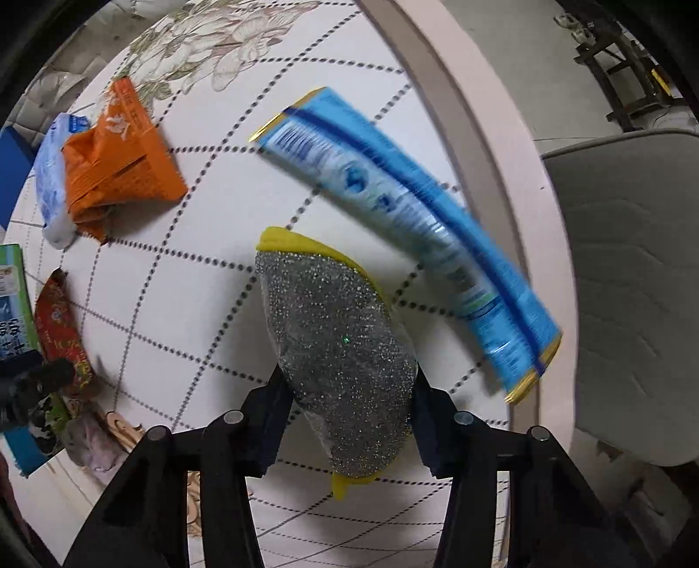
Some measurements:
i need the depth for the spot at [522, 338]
Approximately 10.4 centimeters.
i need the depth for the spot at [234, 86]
Approximately 10.0 centimeters.
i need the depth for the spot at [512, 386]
Approximately 10.3 centimeters.
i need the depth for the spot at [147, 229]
Approximately 11.7 centimeters.
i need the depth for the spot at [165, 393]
Approximately 13.7 centimeters.
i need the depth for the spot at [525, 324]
Approximately 10.4 centimeters.
